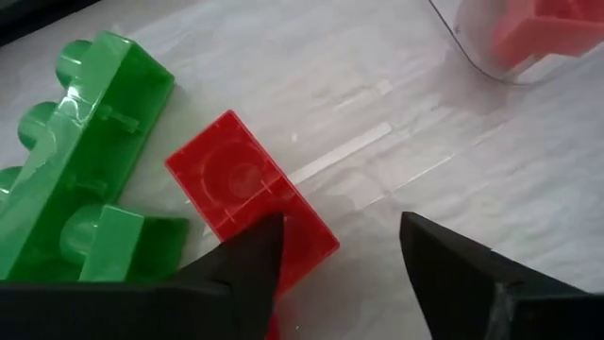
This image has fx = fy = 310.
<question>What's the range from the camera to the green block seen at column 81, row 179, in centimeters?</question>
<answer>12.6 cm</answer>
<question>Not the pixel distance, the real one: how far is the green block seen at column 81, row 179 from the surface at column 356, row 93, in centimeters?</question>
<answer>12.8 cm</answer>
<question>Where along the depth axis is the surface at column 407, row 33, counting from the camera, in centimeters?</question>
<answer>15.3 cm</answer>
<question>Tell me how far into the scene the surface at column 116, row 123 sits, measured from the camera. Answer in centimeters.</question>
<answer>13.4 cm</answer>
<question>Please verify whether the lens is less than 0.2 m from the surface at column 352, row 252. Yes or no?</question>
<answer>yes</answer>
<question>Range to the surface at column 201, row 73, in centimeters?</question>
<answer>15.6 cm</answer>
